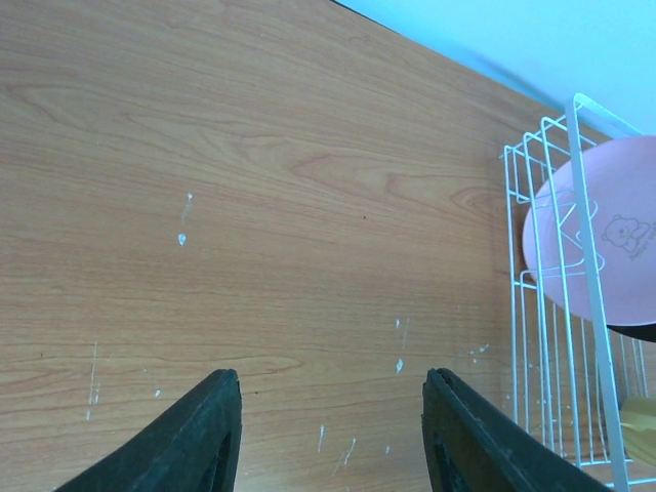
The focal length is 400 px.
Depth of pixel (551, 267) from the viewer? The camera is 0.458 metres from pixel (551, 267).
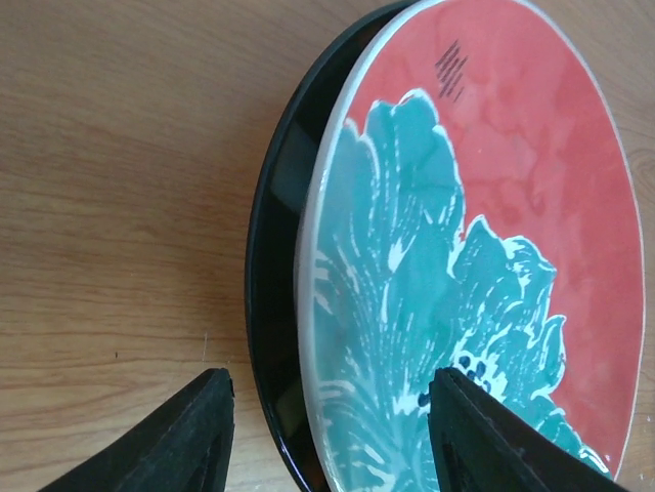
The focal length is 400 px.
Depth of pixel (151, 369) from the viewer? The camera is 0.132 metres from pixel (151, 369).
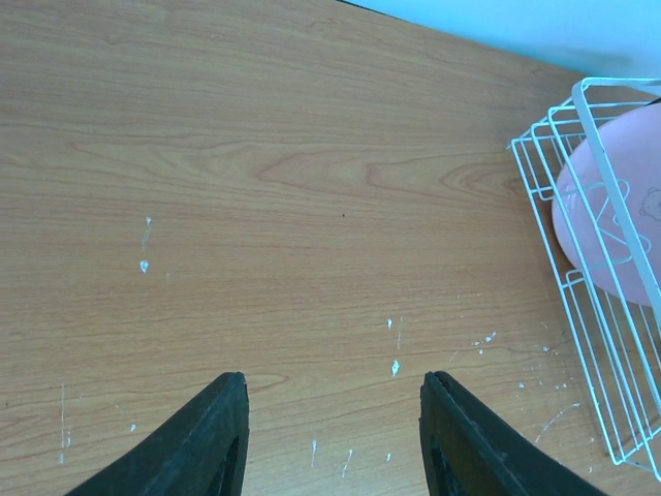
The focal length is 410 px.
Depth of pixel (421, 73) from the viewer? The camera is 0.453 metres from pixel (421, 73).
